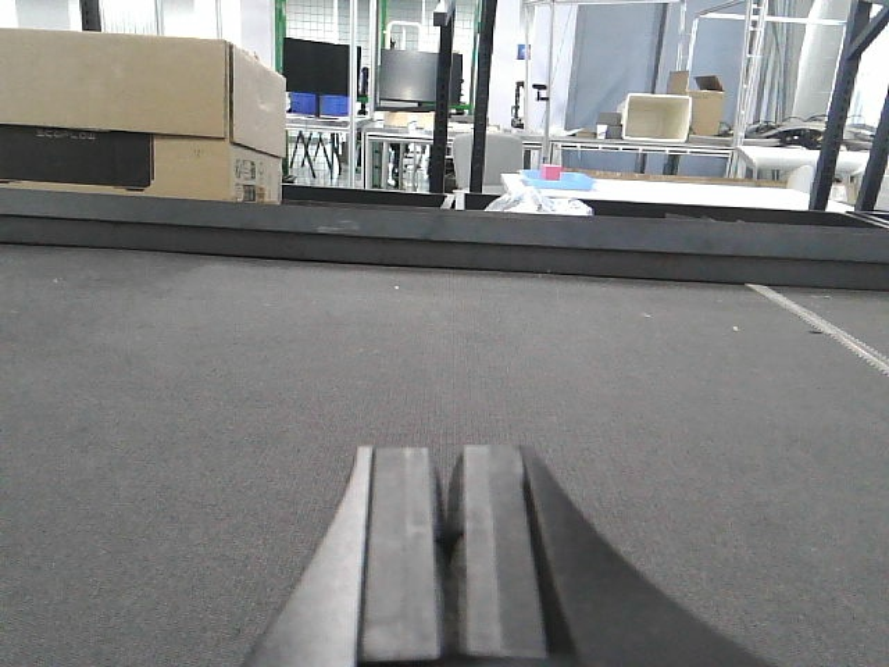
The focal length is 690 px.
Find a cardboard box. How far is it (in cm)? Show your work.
Pixel: (90, 97)
Edges: (136, 193), (146, 36)
Apparent span = √((146 - 136)² + (193 - 36)²) = 157 px
Real span ≈ 20.7 cm
Depth = focal length × real span / apparent span = 690 × 20.7 / 157 = 91.0 cm
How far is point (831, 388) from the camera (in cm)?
60.4
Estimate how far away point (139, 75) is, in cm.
92.2
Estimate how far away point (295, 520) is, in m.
0.377
